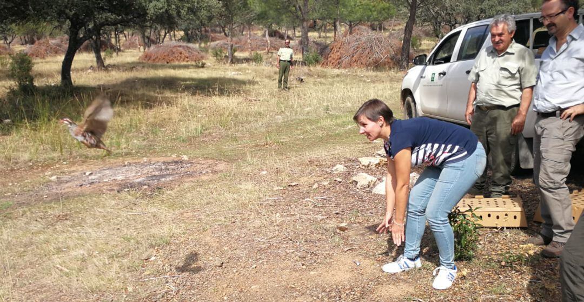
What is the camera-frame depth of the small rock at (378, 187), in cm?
514.1
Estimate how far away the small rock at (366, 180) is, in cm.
536.3
